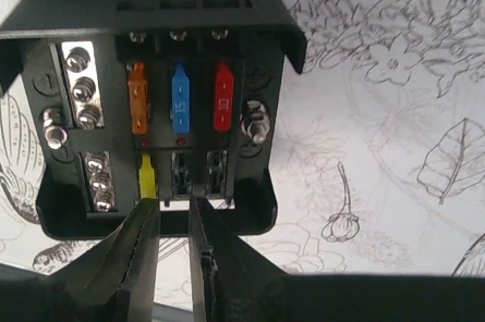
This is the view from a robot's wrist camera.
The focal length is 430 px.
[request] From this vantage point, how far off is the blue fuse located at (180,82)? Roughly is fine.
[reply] I'd estimate 123 millimetres.
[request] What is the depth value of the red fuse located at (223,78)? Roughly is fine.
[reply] About 125 millimetres.
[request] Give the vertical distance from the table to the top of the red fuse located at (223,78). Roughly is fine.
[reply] It reaches 32 millimetres.
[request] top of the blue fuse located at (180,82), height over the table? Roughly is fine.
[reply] It reaches 33 millimetres.
